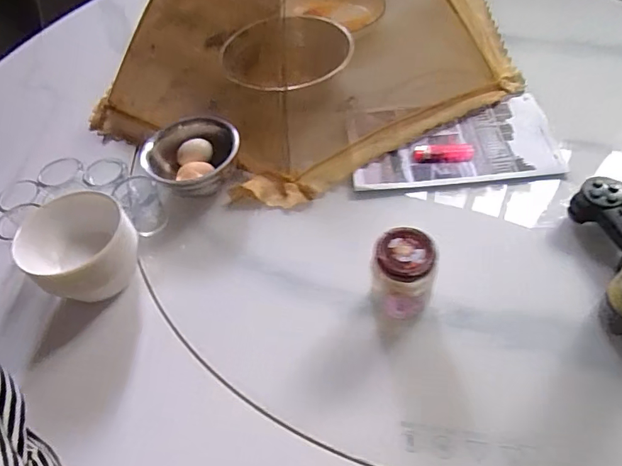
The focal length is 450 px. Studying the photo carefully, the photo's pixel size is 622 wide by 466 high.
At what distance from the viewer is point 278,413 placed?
1.457 ft

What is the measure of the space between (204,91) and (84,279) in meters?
0.335

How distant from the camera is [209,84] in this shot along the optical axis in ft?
2.217

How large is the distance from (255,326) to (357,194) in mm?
222

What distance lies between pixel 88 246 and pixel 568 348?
554mm

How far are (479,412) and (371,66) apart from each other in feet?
2.079

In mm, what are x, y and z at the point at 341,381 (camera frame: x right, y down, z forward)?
(31, 154, 467)

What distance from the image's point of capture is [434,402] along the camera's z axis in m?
0.438

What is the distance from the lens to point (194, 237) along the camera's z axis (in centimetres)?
60.6

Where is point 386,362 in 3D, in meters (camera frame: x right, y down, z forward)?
(0.079, 0.136, 0.474)

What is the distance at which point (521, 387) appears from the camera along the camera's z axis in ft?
1.465

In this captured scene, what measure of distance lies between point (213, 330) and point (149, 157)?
24.7 centimetres

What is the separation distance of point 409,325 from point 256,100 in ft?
1.270

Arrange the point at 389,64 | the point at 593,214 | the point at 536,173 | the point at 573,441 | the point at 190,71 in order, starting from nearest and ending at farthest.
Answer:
the point at 573,441, the point at 593,214, the point at 536,173, the point at 190,71, the point at 389,64

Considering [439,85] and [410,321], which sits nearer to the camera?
[410,321]

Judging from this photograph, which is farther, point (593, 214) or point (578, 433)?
point (593, 214)

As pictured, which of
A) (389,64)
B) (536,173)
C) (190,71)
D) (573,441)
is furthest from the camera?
(389,64)

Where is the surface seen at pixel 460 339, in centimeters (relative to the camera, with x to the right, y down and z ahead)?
(15.9, 11.3, 47.7)

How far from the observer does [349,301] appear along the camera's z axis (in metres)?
0.515

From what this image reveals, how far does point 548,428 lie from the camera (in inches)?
16.66

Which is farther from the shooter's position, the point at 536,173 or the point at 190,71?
the point at 190,71

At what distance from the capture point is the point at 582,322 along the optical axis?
0.477 m

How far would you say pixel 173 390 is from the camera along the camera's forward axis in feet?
1.537
